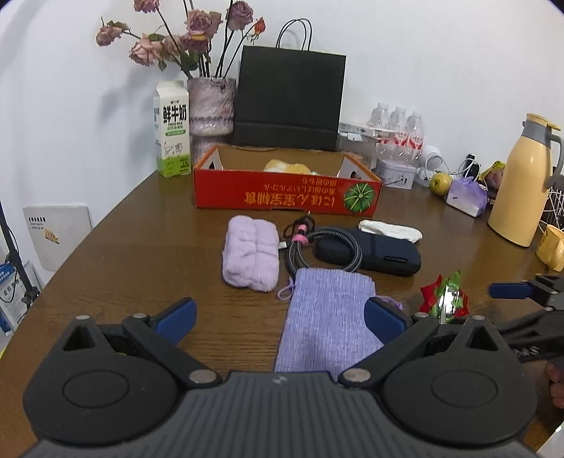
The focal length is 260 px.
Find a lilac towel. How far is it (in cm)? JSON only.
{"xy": [251, 264], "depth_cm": 26.1}
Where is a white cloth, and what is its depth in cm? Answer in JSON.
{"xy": [404, 231], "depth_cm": 39.6}
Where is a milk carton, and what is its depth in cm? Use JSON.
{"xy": [171, 99], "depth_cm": 50.1}
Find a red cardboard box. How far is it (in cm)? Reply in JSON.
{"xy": [230, 178], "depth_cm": 41.6}
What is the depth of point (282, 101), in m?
0.574
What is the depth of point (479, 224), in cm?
51.2
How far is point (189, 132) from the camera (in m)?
0.568
